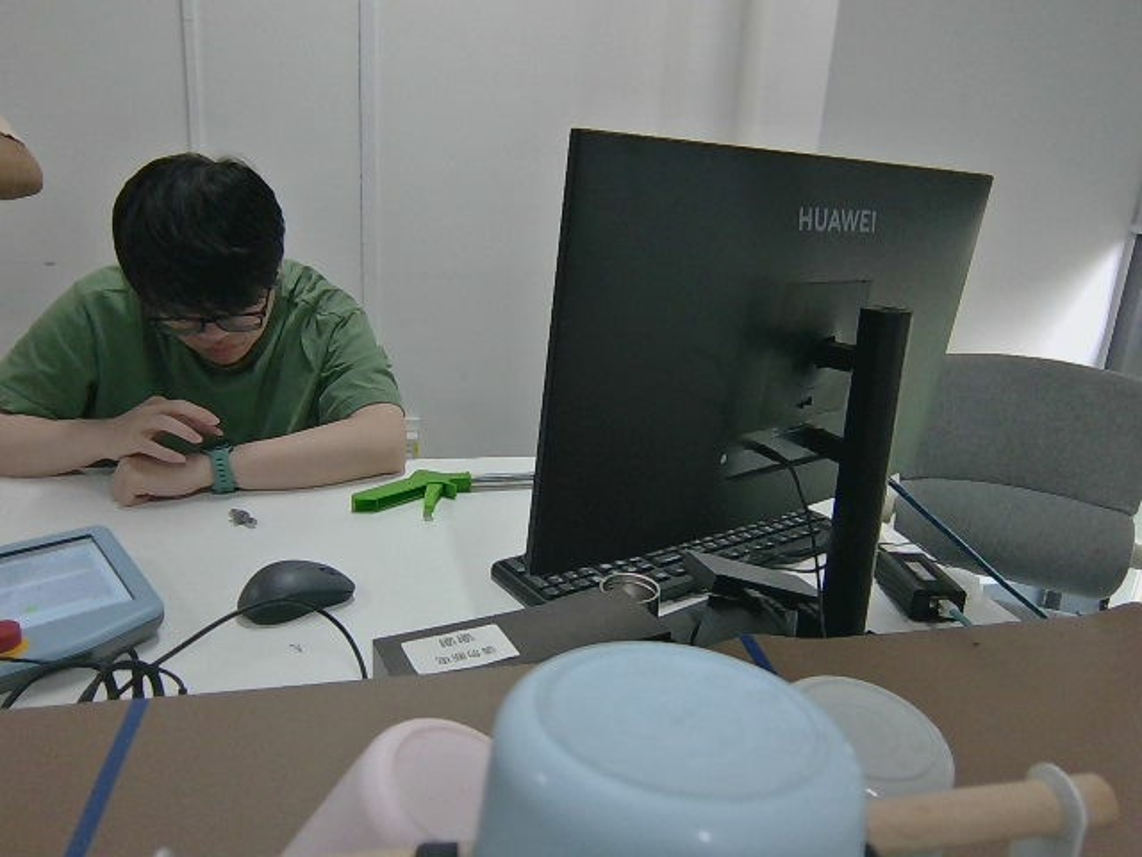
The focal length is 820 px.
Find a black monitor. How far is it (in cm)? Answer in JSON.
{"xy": [716, 259], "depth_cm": 60.1}
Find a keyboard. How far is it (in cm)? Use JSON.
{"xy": [775, 540], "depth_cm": 98.2}
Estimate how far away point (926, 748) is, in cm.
25.3
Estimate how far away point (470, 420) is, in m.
2.506
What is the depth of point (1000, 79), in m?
1.850
